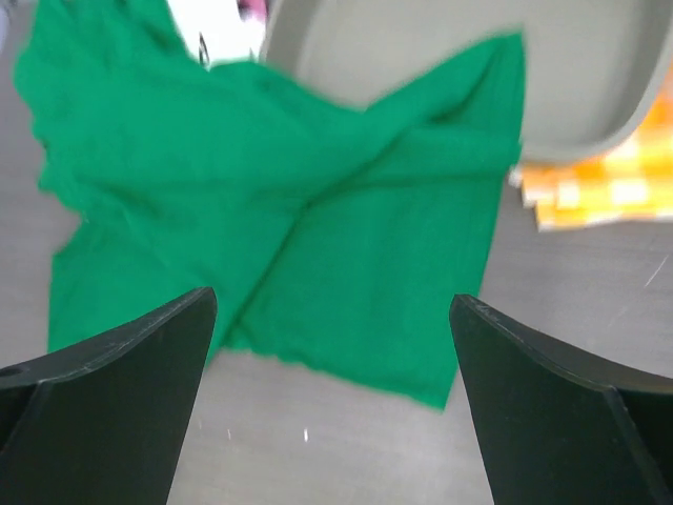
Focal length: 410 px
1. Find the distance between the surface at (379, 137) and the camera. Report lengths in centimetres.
It's roughly 37.0 cm from the lens.
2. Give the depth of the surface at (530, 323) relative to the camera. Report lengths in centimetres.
Roughly 35.2 cm.
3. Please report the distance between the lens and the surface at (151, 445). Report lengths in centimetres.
The surface at (151, 445) sits about 10.1 cm away.
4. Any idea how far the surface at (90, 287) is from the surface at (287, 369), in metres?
~0.251 m
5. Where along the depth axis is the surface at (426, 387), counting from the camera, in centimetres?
36.3 cm.
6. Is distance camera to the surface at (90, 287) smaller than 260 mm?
nope
